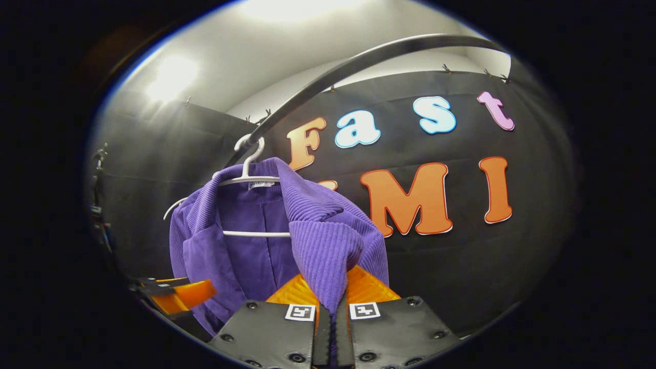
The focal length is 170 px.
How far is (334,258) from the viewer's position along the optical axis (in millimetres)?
102

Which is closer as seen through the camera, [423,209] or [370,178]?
[423,209]

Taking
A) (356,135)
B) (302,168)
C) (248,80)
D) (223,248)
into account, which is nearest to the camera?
(223,248)

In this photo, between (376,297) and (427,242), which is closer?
(376,297)

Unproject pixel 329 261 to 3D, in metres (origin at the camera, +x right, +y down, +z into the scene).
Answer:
(0.000, 0.056, 0.101)

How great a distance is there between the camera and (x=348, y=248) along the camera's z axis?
109mm

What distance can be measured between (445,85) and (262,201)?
1.069 meters

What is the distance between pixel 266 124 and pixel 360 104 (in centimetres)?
78.6

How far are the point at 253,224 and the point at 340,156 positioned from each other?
64.0cm

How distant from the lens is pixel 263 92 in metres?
2.135

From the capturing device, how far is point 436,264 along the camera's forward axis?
49.4cm

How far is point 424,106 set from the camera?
622 mm

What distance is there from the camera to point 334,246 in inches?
4.29

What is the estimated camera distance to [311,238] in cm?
11.6

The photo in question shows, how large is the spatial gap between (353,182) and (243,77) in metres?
2.636

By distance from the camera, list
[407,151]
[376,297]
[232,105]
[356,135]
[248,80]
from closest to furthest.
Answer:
[376,297], [407,151], [356,135], [248,80], [232,105]

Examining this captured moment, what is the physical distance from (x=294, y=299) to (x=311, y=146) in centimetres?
92.6

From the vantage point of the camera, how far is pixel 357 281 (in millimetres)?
96

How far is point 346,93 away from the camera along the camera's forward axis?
0.881 meters

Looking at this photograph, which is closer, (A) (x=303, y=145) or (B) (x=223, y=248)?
(B) (x=223, y=248)

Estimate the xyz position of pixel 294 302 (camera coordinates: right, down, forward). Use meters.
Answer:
(-0.020, 0.074, 0.071)

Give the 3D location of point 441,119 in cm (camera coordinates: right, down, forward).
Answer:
(52.7, -36.9, 57.4)

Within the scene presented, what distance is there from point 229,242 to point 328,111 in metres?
0.955
